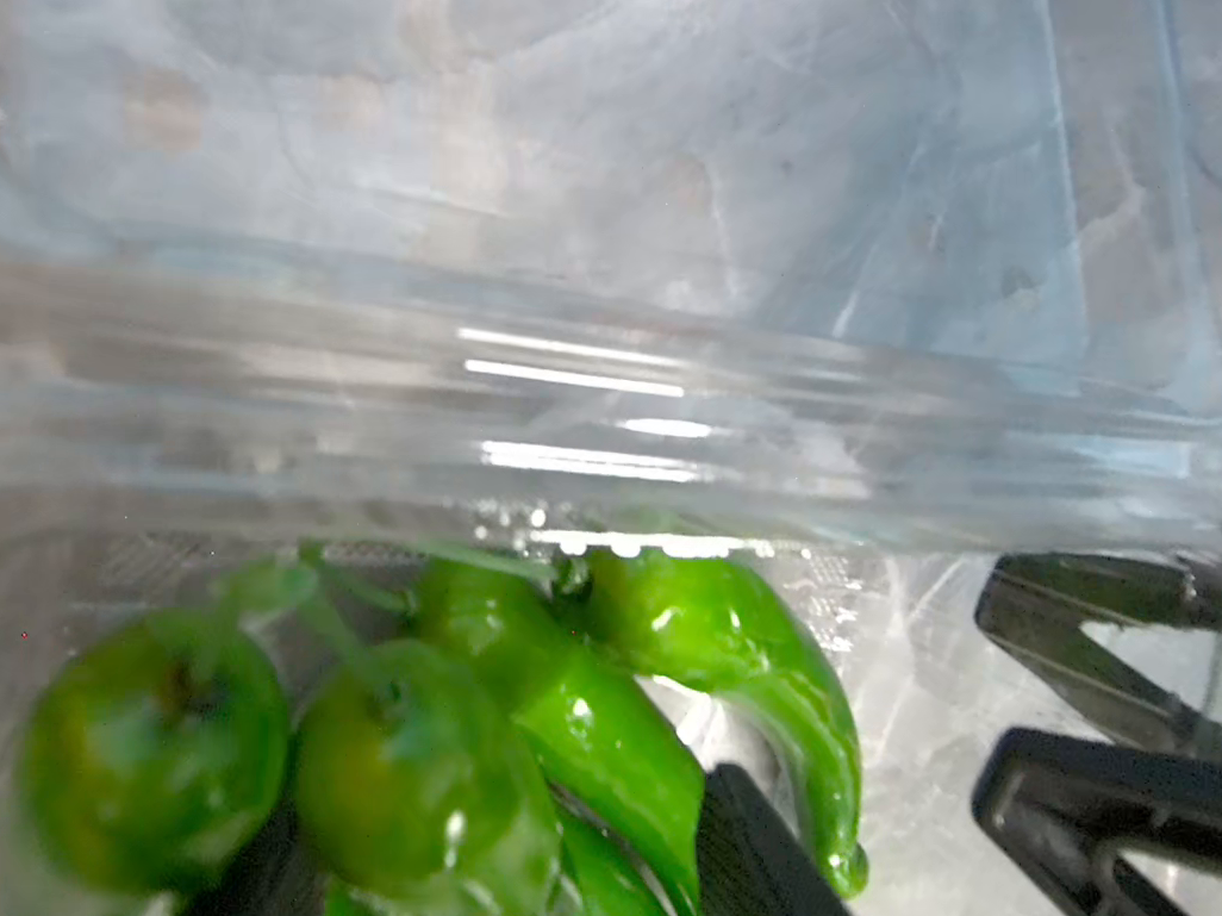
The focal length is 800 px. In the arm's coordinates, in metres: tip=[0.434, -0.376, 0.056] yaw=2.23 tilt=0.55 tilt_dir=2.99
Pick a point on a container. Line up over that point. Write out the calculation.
Container: at (468, 98)
Spot straight below the gripper: (522, 810)
Offset right in the image: about 0.006 m (measured parallel to the ground, though from here the point appears left of the landing spot)
Offset up in the image: about 0.084 m
Image right, in the arm's axes = (cos(yaw), sin(yaw)) = (cos(2.23), sin(2.23)) = (-0.612, 0.790)
Image up, in the arm's axes = (-sin(yaw), cos(yaw)) = (-0.790, -0.612)
Move = offset right * image right + offset up * image up = 0.006 * (-0.612, 0.790) + 0.084 * (-0.790, -0.612) = (-0.070, -0.047) m
Target = tip + move = (0.434, -0.376) + (-0.070, -0.047) = (0.364, -0.423) m
Length of the move = sqrt((-0.070)^2 + (-0.047)^2) = 0.084 m
Lined up already (within 0.02 m)? 0.084 >= 0.02, so no
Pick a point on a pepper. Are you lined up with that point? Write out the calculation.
Pepper: at (421, 793)
Spot straight below the gripper: (522, 810)
Offset right in the image: about -0.015 m
Offset up in the image: about 0.009 m
Image right, in the arm's axes = (cos(yaw), sin(yaw)) = (cos(2.23), sin(2.23)) = (-0.612, 0.790)
Image up, in the arm's axes = (-sin(yaw), cos(yaw)) = (-0.790, -0.612)
Move = offset right * image right + offset up * image up = -0.015 * (-0.612, 0.790) + 0.009 * (-0.790, -0.612) = (0.002, -0.017) m
Target = tip + move = (0.434, -0.376) + (0.002, -0.017) = (0.436, -0.393) m
Length of the move = sqrt(0.002^2 + (-0.017)^2) = 0.017 m
Lined up (within 0.02 m)? 0.017 < 0.02, so yes
